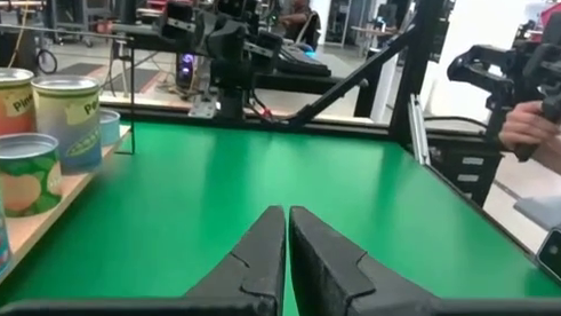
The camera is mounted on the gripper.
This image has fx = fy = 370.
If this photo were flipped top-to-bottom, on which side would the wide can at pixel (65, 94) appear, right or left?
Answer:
left
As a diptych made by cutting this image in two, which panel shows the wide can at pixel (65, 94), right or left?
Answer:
left
